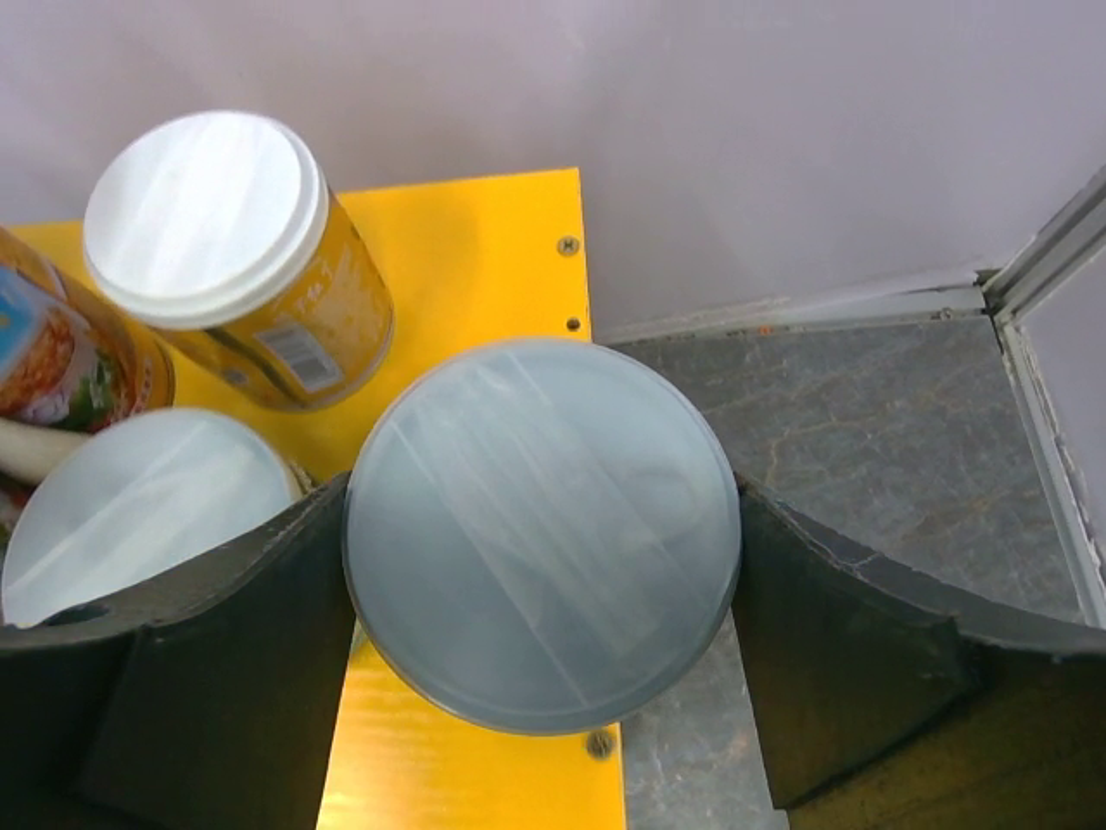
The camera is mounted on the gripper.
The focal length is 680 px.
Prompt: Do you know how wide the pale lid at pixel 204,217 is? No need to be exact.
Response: About 6 centimetres

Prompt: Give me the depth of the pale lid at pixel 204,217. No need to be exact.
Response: About 18 centimetres

